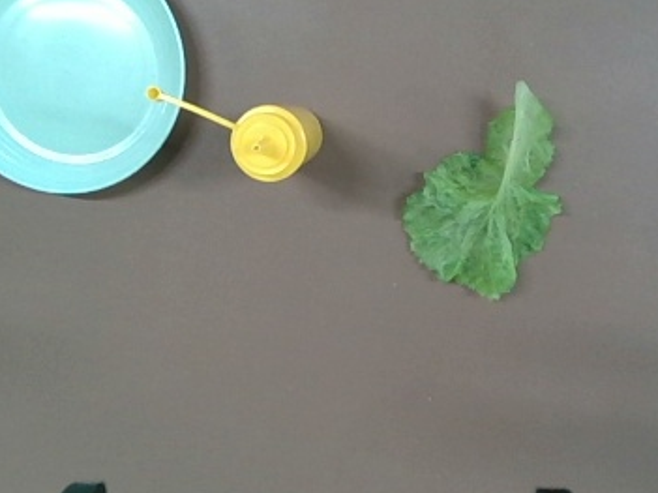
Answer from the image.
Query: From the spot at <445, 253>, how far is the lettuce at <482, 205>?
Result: They're about 5.1 cm apart.
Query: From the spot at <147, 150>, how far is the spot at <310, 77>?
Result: They're about 14.3 cm apart.
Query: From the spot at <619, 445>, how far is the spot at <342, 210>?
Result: They're about 31.8 cm apart.
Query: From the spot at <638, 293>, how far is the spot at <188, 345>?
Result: They're about 38.7 cm apart.
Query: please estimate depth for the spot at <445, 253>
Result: 59.6 cm or so.
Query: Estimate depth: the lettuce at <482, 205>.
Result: 57.9 cm from the camera.
